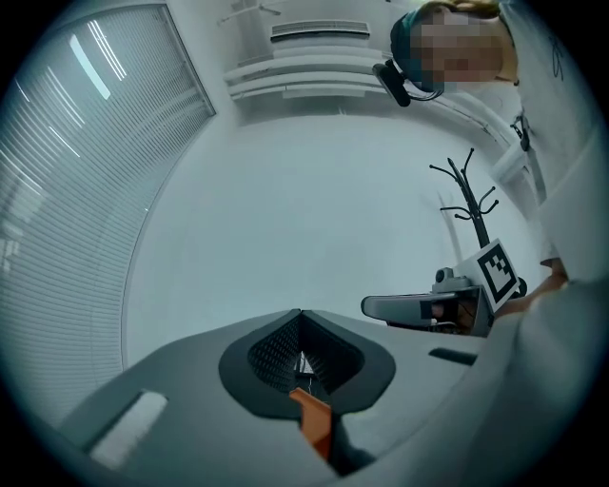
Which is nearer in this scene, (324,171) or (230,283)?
(230,283)

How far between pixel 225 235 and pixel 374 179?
970 millimetres

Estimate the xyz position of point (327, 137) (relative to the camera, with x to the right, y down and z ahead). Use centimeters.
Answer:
(19.0, -85.0, 101.1)

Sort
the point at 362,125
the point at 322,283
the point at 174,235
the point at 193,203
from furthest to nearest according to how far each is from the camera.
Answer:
the point at 362,125
the point at 193,203
the point at 174,235
the point at 322,283

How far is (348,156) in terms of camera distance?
899 mm

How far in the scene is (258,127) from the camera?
1.220 meters

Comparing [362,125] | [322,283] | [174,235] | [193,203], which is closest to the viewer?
[322,283]

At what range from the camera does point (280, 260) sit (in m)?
0.689

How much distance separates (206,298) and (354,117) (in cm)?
191.4

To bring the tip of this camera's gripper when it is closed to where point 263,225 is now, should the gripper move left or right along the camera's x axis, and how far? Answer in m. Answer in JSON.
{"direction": "left", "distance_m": 0.236}

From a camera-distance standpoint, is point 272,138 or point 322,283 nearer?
point 322,283

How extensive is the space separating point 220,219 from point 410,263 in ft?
3.609

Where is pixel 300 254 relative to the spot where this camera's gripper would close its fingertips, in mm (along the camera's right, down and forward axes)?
(-28, 9, 576)

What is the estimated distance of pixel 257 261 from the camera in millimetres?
700

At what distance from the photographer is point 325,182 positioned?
0.831 meters

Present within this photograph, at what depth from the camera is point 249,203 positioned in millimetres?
842

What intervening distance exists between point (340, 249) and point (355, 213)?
22.2cm

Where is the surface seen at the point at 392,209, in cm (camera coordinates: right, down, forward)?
(48.8, -17.7, 71.4)

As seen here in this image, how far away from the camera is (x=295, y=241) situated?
2.343 feet

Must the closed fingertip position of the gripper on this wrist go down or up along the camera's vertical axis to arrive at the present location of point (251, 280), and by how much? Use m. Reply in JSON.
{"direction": "down", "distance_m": 0.137}

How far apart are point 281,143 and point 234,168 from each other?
43.5 cm

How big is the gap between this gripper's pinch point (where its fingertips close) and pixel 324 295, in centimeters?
53.4

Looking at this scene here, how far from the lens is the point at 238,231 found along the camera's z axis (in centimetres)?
77.8

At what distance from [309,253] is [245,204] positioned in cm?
51.9

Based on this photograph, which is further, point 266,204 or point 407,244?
point 266,204

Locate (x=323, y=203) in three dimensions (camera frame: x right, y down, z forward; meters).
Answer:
(0.103, -0.215, 0.777)

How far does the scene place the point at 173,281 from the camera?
2.319 ft
